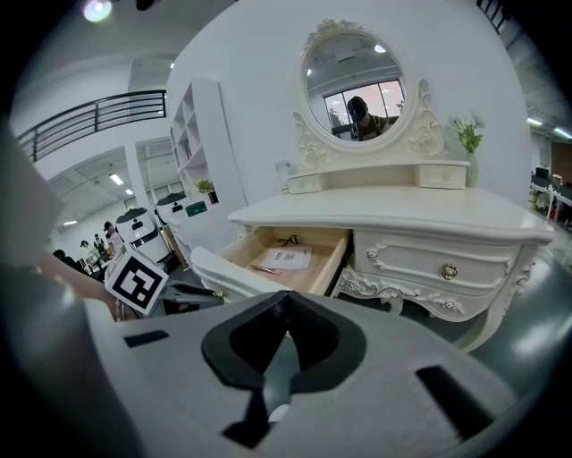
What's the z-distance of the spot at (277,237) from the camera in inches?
21.2
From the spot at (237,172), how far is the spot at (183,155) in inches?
34.5
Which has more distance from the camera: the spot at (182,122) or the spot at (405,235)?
spot at (182,122)
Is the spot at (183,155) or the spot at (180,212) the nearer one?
spot at (183,155)
